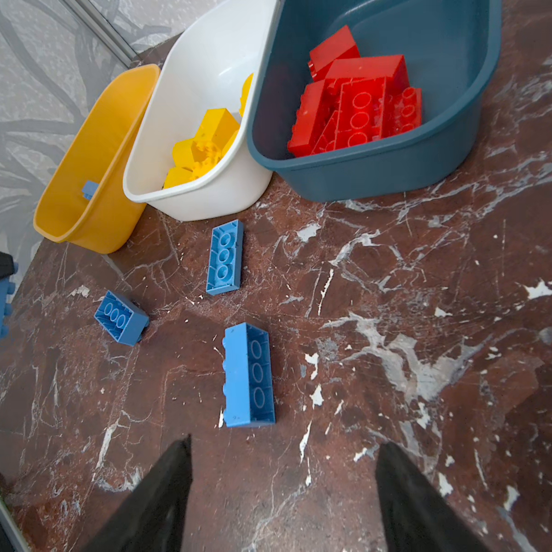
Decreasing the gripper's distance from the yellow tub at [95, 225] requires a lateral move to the left.
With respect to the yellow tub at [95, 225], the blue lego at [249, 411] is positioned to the right in the frame.
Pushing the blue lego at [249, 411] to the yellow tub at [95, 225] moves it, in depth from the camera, farther
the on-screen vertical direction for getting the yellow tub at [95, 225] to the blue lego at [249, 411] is down
